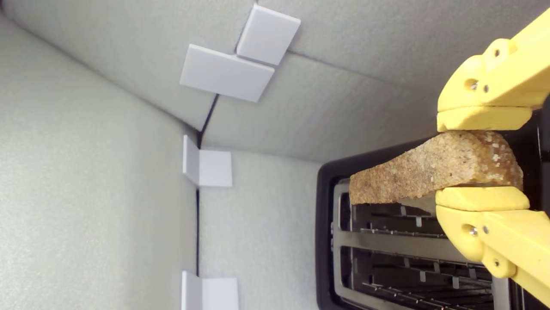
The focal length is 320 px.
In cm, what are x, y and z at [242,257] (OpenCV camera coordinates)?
(-3.9, 16.0, 53.8)

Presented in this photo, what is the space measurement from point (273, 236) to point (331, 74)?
0.30 metres

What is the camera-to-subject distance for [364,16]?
405 mm

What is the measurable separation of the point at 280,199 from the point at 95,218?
1.180ft

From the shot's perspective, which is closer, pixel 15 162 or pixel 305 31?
pixel 15 162

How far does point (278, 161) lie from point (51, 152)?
433 mm

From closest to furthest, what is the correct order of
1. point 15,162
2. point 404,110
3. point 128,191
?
1. point 15,162
2. point 128,191
3. point 404,110

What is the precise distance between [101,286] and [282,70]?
352 millimetres

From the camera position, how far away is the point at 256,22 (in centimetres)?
38.6

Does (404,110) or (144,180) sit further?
(404,110)

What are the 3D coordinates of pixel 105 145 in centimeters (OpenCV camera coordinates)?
(-19.7, -2.0, 39.7)

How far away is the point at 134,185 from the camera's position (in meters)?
0.41

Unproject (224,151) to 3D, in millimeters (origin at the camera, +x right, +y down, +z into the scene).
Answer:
(-83, -22, 639)

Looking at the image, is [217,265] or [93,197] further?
[217,265]

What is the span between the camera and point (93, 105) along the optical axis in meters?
0.41

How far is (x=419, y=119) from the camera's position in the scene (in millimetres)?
623

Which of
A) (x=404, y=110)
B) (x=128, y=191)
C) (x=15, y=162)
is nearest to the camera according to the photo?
(x=15, y=162)

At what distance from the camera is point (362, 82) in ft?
1.68

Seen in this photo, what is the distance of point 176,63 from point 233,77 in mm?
80

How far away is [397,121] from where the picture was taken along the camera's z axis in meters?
0.62

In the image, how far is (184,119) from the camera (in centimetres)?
54.5

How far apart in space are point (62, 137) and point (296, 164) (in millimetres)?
457

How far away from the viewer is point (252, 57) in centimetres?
43.2
